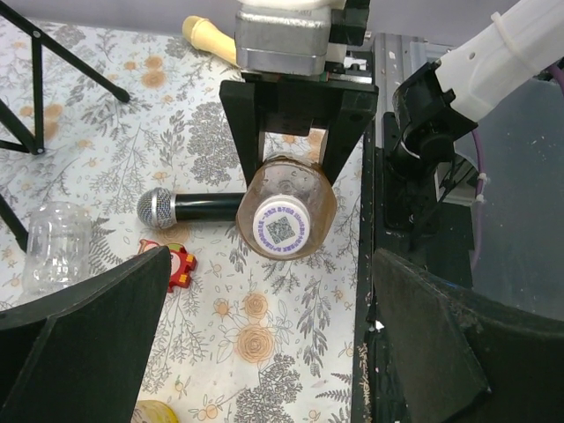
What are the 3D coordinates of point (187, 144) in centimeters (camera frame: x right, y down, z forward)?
(-12.8, -10.3, 50.1)

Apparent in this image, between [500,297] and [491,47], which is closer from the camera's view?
[491,47]

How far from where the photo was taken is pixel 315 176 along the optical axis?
21.2 cm

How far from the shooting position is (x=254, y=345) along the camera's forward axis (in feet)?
1.235

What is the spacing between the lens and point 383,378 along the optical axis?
0.369 metres

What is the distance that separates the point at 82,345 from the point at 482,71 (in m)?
0.379

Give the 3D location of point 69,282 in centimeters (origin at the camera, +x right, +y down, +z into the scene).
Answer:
(-23.0, 7.6, 38.2)

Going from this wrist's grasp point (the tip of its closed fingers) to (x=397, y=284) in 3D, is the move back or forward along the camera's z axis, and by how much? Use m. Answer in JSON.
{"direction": "back", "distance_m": 0.028}

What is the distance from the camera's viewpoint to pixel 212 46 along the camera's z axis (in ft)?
1.858

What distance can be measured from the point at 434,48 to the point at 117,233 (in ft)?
2.008

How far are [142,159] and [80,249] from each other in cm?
15.6

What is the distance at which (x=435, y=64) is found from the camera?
1.187 feet

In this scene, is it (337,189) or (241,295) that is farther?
(337,189)

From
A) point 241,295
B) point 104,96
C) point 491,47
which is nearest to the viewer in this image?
point 491,47

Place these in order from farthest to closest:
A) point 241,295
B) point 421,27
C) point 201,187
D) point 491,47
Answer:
point 421,27
point 201,187
point 241,295
point 491,47

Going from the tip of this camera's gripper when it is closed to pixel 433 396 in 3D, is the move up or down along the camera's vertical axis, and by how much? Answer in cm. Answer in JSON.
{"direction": "down", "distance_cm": 3.2}

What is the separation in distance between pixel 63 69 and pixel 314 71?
0.579 meters

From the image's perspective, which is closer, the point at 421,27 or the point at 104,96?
the point at 104,96

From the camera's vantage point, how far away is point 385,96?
0.558 meters

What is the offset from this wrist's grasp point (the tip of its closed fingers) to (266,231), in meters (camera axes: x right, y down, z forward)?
(-0.003, -0.010, 0.028)

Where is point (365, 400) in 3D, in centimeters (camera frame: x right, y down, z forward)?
(9.7, 19.9, 36.7)

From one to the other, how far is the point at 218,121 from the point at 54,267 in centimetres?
29.3

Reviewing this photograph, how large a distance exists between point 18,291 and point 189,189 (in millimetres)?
231

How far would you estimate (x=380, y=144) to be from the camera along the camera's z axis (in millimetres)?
512

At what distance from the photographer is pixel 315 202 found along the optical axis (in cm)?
20.9

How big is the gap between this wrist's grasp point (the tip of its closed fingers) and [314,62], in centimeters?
8.9

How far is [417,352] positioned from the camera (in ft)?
0.342
